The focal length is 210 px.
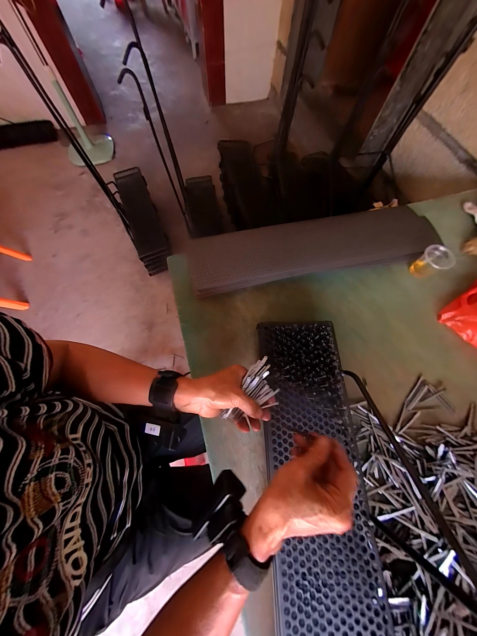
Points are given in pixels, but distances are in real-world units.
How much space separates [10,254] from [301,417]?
4.984 ft

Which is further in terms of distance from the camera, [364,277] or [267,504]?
[364,277]

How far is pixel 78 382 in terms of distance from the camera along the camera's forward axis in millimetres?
282

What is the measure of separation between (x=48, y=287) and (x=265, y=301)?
122.3cm

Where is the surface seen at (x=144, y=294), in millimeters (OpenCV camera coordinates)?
(-502, -127, 1119)

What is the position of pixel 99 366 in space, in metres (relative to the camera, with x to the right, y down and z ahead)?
(-0.195, 0.068, 0.293)

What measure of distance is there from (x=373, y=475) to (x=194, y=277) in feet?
1.693

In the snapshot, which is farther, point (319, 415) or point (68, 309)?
point (68, 309)

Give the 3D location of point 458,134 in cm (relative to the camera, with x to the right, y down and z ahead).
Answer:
(83.0, -69.2, 78.6)

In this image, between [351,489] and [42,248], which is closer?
[351,489]

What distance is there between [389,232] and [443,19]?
96.5 cm

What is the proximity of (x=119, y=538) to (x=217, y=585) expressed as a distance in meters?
0.192

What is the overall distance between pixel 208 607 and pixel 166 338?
3.036 feet

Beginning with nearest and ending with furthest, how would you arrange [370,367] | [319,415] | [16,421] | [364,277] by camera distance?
[16,421], [319,415], [370,367], [364,277]

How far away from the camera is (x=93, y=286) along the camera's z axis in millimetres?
1131

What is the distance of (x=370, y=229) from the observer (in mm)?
534

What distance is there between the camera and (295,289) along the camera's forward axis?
503 millimetres

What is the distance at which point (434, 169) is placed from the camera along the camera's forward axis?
2.788 ft

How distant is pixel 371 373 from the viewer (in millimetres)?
446

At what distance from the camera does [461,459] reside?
37.2cm

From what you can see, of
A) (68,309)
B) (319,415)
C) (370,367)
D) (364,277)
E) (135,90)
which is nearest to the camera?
(319,415)

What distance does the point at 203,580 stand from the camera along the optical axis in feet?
0.715

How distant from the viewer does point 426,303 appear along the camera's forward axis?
51.3cm
